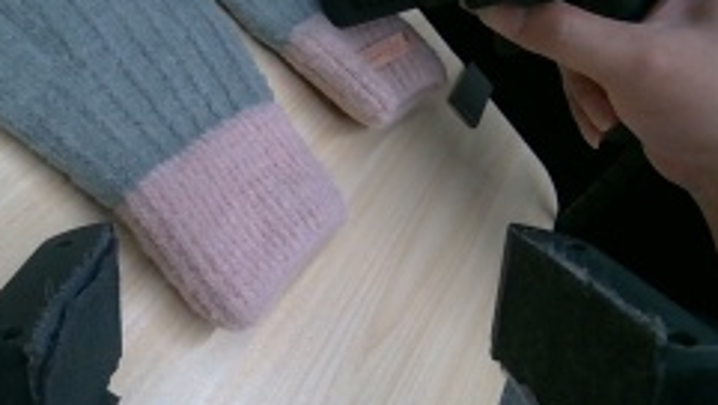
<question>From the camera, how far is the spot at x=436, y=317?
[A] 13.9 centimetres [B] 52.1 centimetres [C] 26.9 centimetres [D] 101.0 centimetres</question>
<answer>C</answer>
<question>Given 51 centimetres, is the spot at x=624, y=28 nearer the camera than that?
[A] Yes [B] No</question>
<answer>A</answer>
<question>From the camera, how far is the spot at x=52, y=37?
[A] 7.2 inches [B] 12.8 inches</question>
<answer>A</answer>
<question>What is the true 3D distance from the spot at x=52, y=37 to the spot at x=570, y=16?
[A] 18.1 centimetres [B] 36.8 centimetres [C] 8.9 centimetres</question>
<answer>A</answer>
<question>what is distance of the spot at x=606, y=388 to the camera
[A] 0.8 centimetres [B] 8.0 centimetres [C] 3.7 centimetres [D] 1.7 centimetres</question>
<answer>B</answer>
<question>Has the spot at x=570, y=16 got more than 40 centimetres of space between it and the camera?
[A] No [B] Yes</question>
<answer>A</answer>
